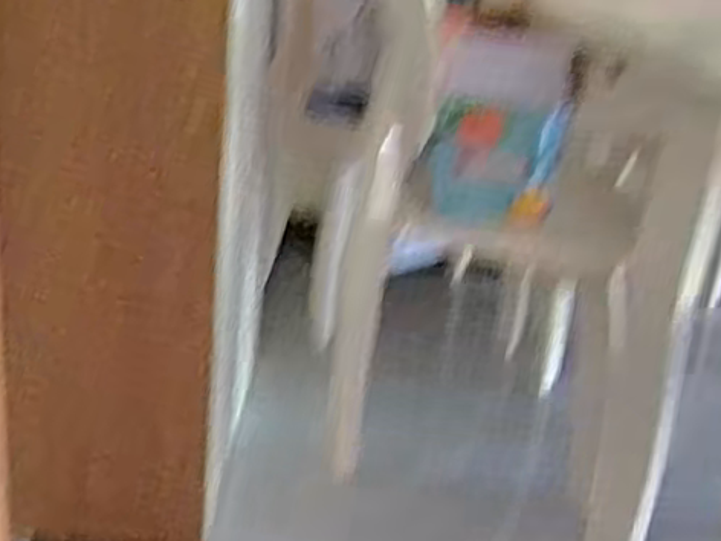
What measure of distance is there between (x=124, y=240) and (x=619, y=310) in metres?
0.70

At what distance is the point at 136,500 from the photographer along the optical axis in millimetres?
1220

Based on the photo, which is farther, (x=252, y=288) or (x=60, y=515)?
(x=252, y=288)

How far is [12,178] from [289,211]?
3.299ft

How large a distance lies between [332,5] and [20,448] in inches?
41.22

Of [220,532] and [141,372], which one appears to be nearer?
[141,372]

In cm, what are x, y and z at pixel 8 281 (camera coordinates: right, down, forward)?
(-38.2, 1.2, 111.0)

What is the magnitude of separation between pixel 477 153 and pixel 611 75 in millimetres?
213

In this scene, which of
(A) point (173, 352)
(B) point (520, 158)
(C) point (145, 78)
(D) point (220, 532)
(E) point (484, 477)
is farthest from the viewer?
(E) point (484, 477)

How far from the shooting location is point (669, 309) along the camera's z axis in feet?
4.36

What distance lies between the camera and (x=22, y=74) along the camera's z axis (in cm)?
105.5

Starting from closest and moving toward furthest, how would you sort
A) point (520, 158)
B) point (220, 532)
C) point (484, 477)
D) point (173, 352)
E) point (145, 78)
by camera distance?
point (145, 78)
point (173, 352)
point (520, 158)
point (220, 532)
point (484, 477)

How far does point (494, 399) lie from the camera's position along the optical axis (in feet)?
6.92

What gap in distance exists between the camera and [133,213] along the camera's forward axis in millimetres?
1146

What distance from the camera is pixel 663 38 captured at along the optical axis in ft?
4.28

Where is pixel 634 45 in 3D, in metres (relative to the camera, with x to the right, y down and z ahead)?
(0.355, -0.292, 1.342)

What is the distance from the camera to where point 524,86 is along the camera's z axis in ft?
4.66

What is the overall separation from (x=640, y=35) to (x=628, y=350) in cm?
42.2

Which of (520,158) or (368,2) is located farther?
(368,2)

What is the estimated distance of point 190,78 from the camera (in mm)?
1117

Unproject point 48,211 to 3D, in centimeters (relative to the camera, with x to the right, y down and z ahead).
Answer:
(-33.6, -6.3, 110.0)

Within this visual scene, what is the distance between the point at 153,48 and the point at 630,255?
0.70 m

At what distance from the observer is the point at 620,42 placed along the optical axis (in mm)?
1355
